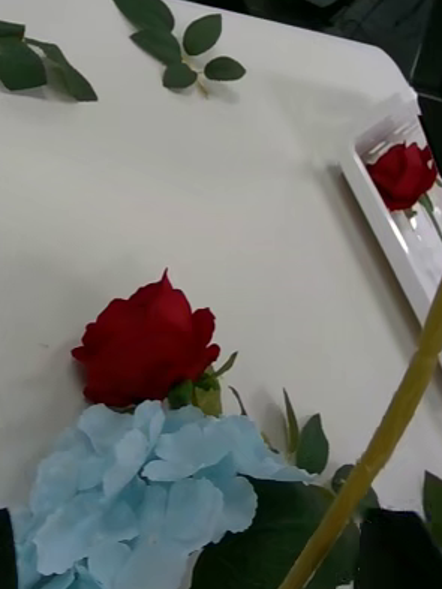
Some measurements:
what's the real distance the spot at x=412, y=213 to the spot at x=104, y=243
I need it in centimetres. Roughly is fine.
48cm
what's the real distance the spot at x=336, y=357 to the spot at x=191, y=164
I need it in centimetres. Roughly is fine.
22cm
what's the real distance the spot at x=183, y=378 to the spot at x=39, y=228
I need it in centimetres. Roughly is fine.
14cm
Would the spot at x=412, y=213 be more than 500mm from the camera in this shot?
yes
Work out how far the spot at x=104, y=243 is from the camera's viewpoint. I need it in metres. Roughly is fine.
0.41m
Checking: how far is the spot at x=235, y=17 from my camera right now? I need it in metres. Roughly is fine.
0.68m
